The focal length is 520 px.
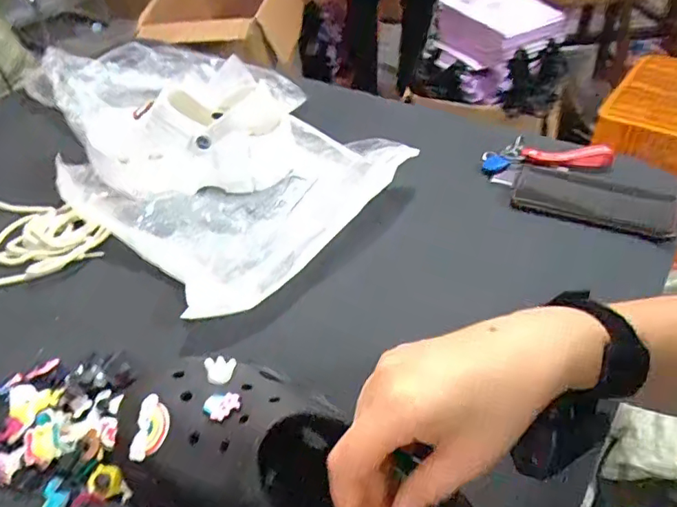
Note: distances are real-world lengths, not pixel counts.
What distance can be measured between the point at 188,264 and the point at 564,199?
417 millimetres

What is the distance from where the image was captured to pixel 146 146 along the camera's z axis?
59.4 centimetres

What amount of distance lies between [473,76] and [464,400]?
53.88 inches

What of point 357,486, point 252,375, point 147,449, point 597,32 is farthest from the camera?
point 597,32

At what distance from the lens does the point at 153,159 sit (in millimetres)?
601

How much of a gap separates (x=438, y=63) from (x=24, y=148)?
1146 mm

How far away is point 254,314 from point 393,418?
266 mm

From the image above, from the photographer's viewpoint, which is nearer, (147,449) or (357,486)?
(357,486)

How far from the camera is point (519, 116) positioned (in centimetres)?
144.3

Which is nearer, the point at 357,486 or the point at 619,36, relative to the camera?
the point at 357,486

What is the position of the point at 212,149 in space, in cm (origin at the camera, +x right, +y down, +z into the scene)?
(-14.2, -11.8, 58.6)

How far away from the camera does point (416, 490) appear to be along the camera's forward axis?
25.4 cm

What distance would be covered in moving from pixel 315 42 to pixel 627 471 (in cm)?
214.9

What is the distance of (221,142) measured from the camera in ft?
1.90

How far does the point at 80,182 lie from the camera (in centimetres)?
62.6

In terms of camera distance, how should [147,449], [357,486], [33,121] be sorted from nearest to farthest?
[357,486] → [147,449] → [33,121]

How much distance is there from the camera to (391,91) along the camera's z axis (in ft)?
7.99

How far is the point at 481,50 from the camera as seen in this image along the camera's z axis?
4.627 ft

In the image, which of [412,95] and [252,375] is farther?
[412,95]

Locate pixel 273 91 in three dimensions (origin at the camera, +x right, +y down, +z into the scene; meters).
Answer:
(-0.095, -0.237, 0.756)

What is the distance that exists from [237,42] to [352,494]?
1.36m

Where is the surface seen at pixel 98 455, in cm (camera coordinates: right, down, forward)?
(-18.2, 15.3, 39.3)

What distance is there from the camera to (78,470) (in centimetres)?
38.7
